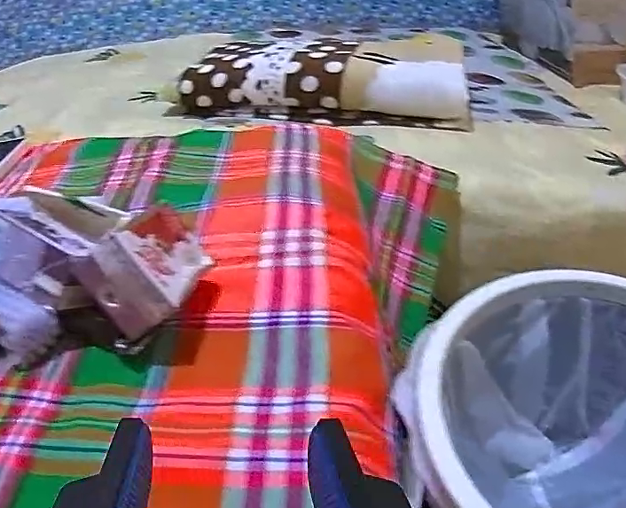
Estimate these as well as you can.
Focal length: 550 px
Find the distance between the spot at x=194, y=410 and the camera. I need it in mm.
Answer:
255 millimeters.
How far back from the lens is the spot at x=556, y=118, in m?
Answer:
0.906 meters.
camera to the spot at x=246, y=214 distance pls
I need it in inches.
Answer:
16.0 inches.
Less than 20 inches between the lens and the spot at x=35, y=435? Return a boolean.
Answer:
True
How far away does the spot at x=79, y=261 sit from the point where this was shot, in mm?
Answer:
271 millimeters.
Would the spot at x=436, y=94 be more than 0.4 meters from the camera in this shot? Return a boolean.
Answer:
True
